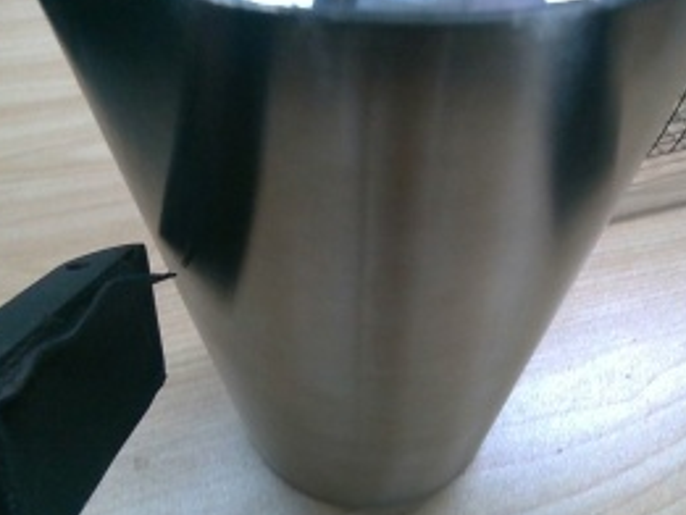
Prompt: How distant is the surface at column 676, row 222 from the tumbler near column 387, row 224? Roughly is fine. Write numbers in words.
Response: Twenty-two centimetres.

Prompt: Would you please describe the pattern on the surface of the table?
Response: The table has a light wood-grain pattern with wavy lines.

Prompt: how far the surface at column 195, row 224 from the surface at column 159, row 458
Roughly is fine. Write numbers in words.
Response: Thirteen centimetres.

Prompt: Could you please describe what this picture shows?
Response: A shiny, tapered metal cup stands on a light wooden surface, with a black gripper part at the left and a bit of dark mesh at the right edge.

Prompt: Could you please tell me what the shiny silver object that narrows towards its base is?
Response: It is a metal cup or tumbler.

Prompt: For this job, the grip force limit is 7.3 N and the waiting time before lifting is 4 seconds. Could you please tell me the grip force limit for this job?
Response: The grip force limit is 7.3 N.

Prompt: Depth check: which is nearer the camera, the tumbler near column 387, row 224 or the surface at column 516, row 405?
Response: The tumbler near column 387, row 224.

